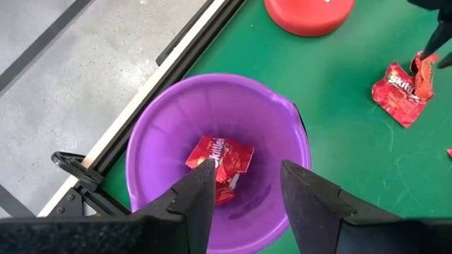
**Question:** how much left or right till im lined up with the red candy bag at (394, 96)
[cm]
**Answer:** Approximately 24.4 cm right.

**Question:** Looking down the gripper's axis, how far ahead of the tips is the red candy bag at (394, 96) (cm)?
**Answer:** The red candy bag at (394, 96): 24.8 cm.

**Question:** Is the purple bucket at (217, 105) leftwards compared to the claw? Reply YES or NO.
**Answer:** YES

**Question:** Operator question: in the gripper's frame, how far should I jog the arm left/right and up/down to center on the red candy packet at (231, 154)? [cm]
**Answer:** Move the gripper 0.7 cm left and 7.8 cm down.

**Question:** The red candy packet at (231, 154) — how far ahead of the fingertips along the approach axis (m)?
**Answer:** The red candy packet at (231, 154): 0.172 m.

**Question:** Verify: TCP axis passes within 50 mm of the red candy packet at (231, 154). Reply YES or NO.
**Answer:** NO

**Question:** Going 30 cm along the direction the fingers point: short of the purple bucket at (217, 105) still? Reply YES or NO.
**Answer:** NO

